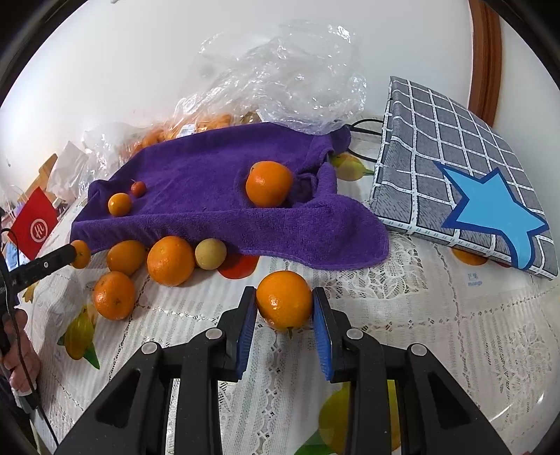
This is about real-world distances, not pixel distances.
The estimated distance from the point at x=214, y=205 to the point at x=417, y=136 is 0.251 metres.
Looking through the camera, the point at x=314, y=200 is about 0.142 metres away.
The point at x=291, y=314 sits 0.102 metres from the camera.
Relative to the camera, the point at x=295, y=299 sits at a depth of 0.104 metres.
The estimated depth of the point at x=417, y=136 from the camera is 0.207 metres.
